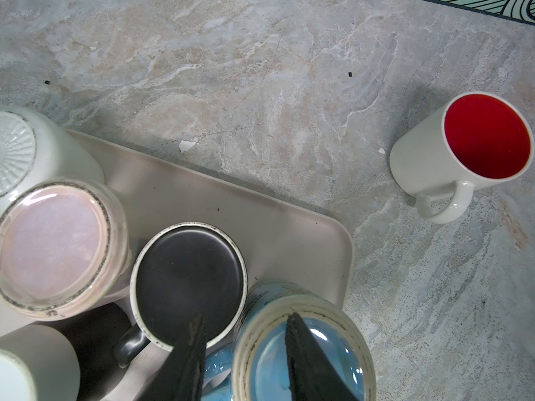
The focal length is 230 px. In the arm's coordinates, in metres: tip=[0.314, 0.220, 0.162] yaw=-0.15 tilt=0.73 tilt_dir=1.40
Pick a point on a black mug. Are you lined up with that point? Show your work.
Black mug: pixel (189, 277)
Spot straight below the gripper: (240, 303)
Gap right in the image ≈ -0.036 m
Gap up in the image ≈ 0.015 m
Image right, in the arm's axes = (cos(yaw), sin(yaw)) = (cos(-0.15), sin(-0.15)) = (0.989, -0.149)
Image up, in the arm's axes = (-sin(yaw), cos(yaw)) = (0.149, 0.989)
Move = gap right · image right + gap up · image up = -0.036 · (0.989, -0.149) + 0.015 · (0.149, 0.989) = (-0.033, 0.020) m
Goal = tip + move = (0.314, 0.220) + (-0.033, 0.020) = (0.281, 0.240) m
Length of the move = √((-0.033)² + 0.020²) = 0.039 m
Lined up (within 0.02 m)? 0.039 ≥ 0.02, so no
